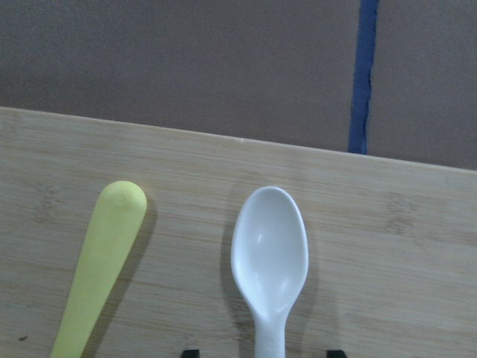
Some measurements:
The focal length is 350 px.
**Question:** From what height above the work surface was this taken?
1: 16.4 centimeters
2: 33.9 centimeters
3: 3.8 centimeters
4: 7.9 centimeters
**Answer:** 1: 16.4 centimeters

